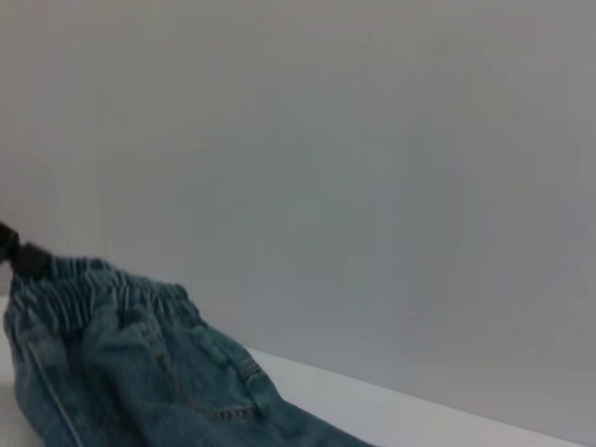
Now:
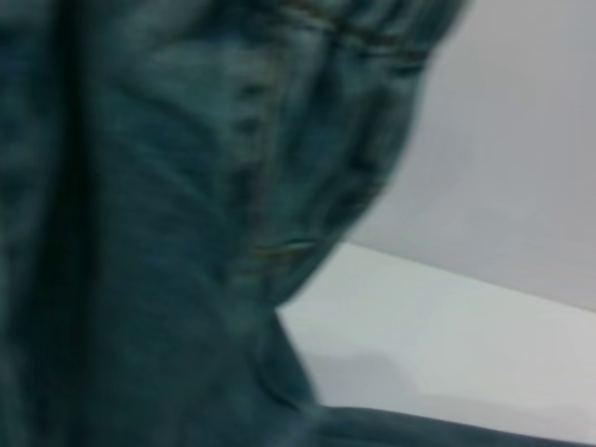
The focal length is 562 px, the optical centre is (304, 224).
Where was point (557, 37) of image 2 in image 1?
[386, 194]
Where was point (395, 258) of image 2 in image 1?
[287, 357]
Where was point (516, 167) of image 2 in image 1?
[368, 282]
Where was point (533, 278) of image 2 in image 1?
[385, 370]
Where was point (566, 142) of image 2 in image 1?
[397, 265]
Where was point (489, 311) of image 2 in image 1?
[350, 394]
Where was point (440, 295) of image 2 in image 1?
[316, 383]
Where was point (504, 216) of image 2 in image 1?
[362, 320]
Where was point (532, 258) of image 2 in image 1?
[383, 353]
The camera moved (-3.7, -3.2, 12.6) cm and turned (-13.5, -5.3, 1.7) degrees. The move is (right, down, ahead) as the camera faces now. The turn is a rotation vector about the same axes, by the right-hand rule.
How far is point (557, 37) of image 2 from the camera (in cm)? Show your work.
In image 1: (386, 194)
Lens distortion: small
With the camera's turn undone = (386, 194) rotated by (13.5, 5.3, -1.7) degrees = (442, 52)
Shift in x = 442 - 557 = -115 px
Pixels from centre = 442 - 304 = 138 px
Depth = (focal length × move right - pixels from centre × move ahead) / shift = (562 × (-3.7) - 138 × 12.6) / (-115) = (-2079.4 - 1738.8) / (-115) = -3818.2 / (-115) = 33.2 cm
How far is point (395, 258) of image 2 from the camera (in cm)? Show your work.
In image 1: (287, 357)
Lens distortion: small
With the camera's turn undone = (287, 357) rotated by (13.5, 5.3, -1.7) degrees = (341, 222)
Shift in x = 341 - 395 = -54 px
Pixels from centre = 341 - 304 = 37 px
Depth = (focal length × move right - pixels from centre × move ahead) / shift = (562 × (-3.7) - 37 × 12.6) / (-54) = (-2079.4 - 466.2) / (-54) = -2545.6 / (-54) = 47.1 cm
